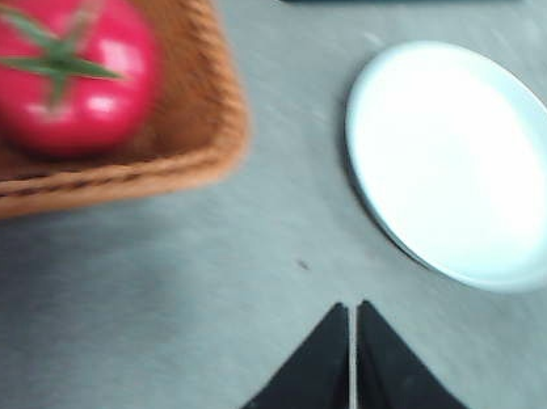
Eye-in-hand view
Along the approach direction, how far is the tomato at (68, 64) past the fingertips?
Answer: 14.5 centimetres
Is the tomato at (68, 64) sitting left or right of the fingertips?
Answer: left
